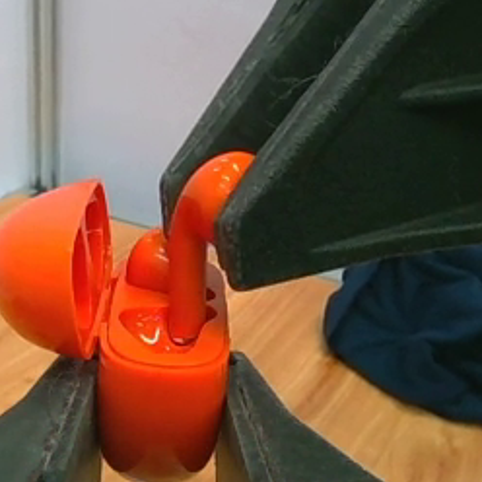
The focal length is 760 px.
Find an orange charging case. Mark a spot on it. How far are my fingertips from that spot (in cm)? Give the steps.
Where the fingertips would meet: at (159, 362), depth: about 14.9 cm
Orange charging case: at (59, 290), depth: about 10.9 cm
Ahead = object depth - fingertip depth = 10.9 - 14.9 = -4.0 cm
Right of the fingertips: about -1.4 cm
Down from the fingertips: about -1.5 cm
Distance = sqrt(ahead^2 + right^2 + down^2) = sqrt((-4.0)^2 + (-1.4)^2 + (-1.5)^2) = 4.5 cm
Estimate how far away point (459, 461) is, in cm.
51.6
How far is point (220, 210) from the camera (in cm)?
11.1
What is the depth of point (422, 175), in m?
0.116
